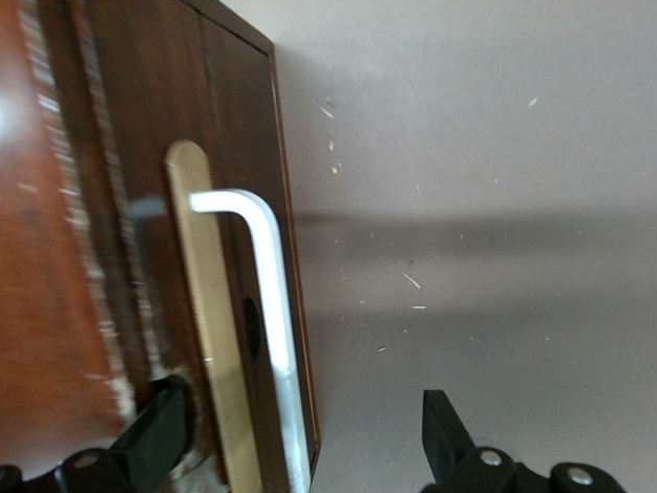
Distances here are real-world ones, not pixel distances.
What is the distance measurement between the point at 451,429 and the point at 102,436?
0.11m

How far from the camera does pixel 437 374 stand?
335 mm

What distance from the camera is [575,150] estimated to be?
0.28 meters

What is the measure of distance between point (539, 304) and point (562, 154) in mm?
111

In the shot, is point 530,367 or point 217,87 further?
point 530,367

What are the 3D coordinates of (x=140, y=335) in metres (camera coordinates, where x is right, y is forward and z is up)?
(-0.062, 0.133, -0.029)

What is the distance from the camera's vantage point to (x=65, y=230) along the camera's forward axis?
0.380 feet

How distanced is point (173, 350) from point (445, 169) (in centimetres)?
22.3

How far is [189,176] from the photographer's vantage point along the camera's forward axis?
0.16m

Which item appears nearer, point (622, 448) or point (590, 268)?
point (590, 268)

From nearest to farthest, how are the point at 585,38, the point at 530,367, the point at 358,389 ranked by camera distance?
the point at 585,38, the point at 530,367, the point at 358,389

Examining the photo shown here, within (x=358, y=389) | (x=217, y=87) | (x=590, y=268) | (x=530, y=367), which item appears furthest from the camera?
(x=358, y=389)

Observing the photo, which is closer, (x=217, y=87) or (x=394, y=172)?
(x=217, y=87)

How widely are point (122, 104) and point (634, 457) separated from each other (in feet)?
1.40

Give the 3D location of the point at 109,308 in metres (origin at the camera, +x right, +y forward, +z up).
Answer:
(-0.067, 0.123, -0.019)

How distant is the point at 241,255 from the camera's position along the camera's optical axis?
0.21 meters

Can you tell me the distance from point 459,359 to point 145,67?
295 mm

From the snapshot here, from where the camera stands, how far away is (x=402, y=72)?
282 millimetres

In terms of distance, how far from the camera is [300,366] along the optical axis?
1.081 feet

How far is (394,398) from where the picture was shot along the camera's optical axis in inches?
13.67

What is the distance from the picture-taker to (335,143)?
0.990 ft

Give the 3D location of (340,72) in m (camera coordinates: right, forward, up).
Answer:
(0.009, 0.289, 0.123)

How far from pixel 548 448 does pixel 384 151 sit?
0.921ft
